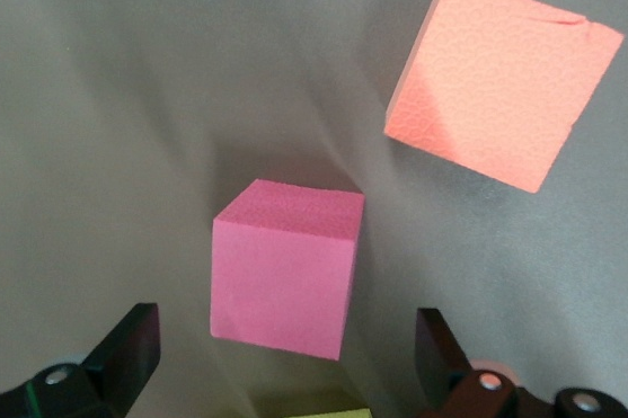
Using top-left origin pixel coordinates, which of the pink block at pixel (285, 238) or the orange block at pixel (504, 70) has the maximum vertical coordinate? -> the pink block
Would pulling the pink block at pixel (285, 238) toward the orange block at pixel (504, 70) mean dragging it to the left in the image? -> no
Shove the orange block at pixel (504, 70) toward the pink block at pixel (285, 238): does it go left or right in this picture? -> left
